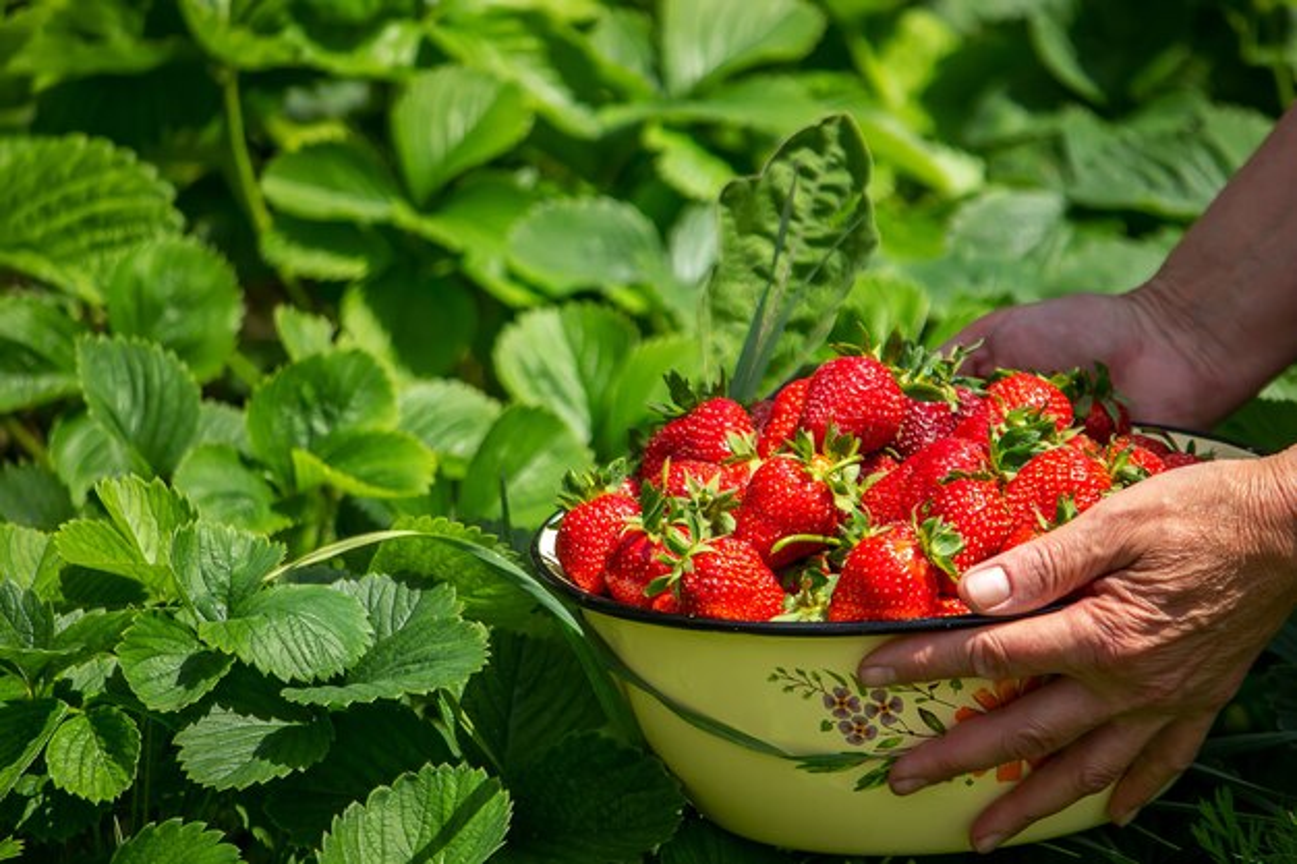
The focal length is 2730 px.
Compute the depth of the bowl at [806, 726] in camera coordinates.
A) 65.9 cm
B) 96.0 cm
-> B)
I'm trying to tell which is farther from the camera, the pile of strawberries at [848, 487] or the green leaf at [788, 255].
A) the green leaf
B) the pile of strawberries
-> A)
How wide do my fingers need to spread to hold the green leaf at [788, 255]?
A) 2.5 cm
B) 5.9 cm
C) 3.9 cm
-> B)
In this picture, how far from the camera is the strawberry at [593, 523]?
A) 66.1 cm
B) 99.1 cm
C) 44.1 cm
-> B)
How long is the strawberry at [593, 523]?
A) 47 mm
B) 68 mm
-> A)
